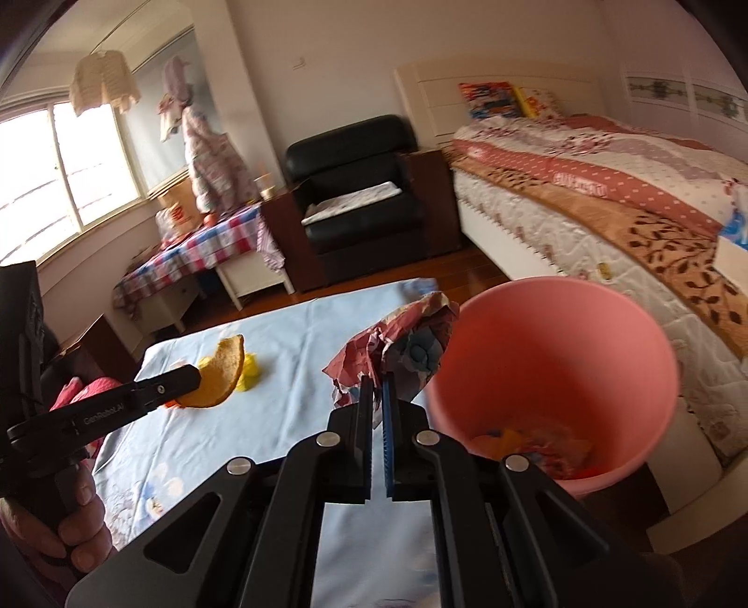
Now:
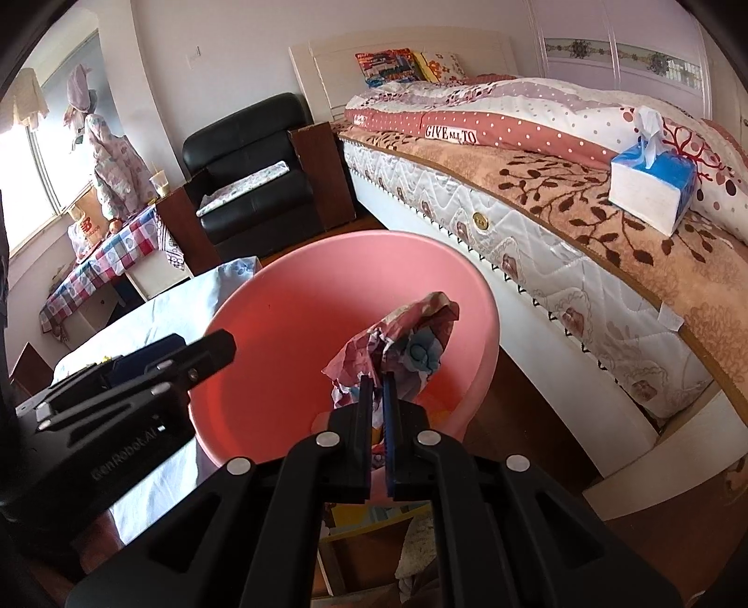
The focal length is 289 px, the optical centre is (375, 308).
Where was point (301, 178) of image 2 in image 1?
[412, 202]
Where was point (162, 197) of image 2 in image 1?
[267, 199]
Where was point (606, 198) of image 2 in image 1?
[710, 264]
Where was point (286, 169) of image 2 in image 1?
[398, 190]
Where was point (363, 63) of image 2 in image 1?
[467, 93]
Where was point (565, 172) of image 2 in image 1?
[680, 237]
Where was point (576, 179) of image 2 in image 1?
[688, 244]
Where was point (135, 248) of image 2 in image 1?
[231, 245]
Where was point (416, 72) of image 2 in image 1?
[516, 107]
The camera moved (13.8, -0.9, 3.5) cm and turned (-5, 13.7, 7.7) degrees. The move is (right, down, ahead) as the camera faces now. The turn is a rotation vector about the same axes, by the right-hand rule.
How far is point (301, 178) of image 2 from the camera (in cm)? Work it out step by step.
Same point in image 1: (412, 202)
Lens distortion: too large to triangulate
Depth by eye ≈ 120.8 cm
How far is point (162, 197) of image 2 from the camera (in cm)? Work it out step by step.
Same point in image 1: (267, 199)
Lens distortion: too large to triangulate
Depth by eye ≈ 104.7 cm
